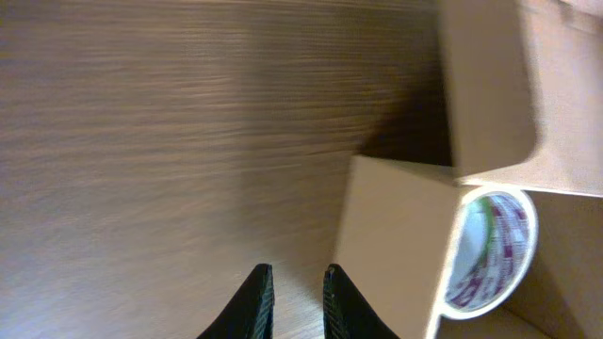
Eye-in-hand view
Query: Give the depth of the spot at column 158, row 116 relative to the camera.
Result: 7.2 in.
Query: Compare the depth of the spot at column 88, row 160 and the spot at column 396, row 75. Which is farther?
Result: The more distant is the spot at column 396, row 75.
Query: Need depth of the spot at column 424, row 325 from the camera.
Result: Looks like 6.2 in.
